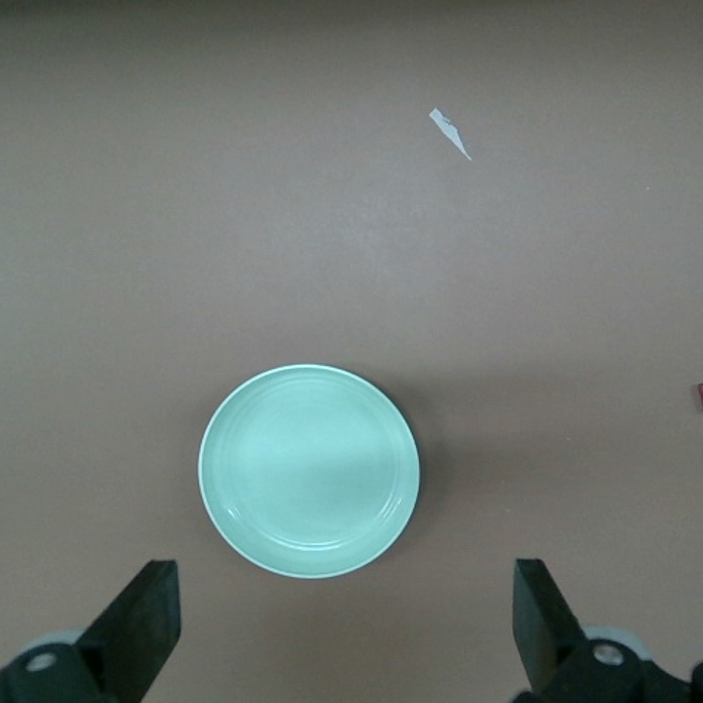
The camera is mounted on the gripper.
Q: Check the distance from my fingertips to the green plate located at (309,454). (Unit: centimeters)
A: ~37 centimetres
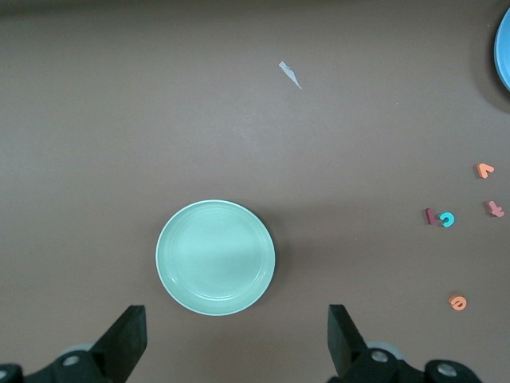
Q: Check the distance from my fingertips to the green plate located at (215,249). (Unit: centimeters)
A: ~37 centimetres
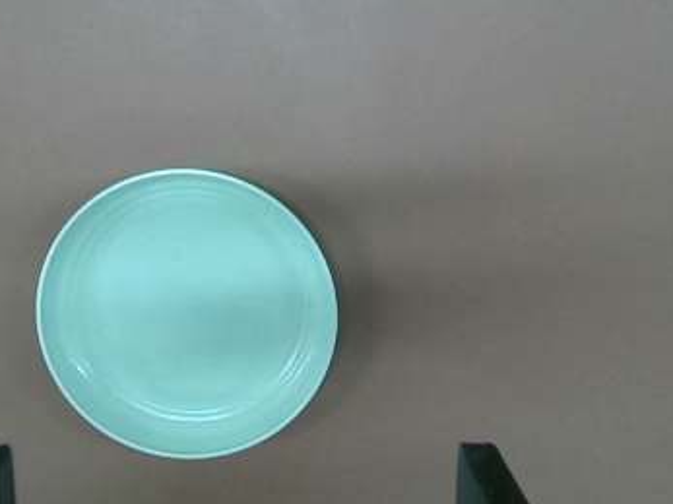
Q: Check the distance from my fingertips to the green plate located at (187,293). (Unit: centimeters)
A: ~35 centimetres
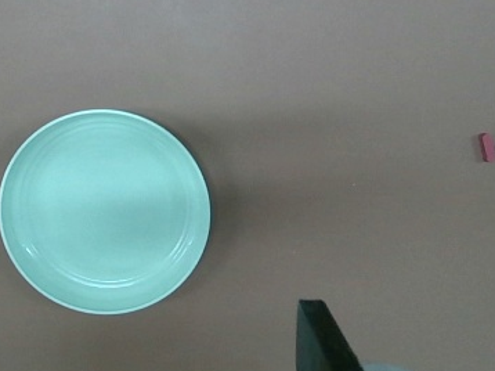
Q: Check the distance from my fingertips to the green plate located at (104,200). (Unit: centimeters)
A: ~36 centimetres
